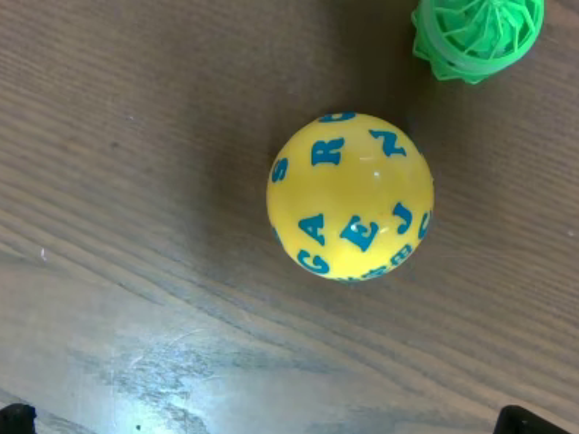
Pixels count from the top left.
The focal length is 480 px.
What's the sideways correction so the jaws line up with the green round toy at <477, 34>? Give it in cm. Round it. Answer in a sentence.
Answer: Measured sideways from the fingers, the position of the green round toy at <477, 34> is 9 centimetres to the right.
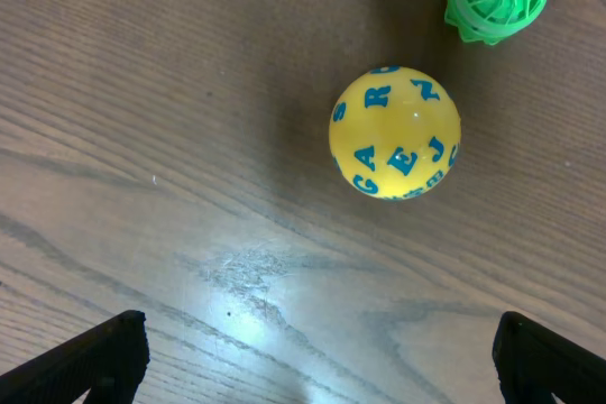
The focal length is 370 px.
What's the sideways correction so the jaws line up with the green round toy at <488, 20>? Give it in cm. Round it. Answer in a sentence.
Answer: Measured sideways from the fingers, the position of the green round toy at <488, 20> is 9 centimetres to the right.
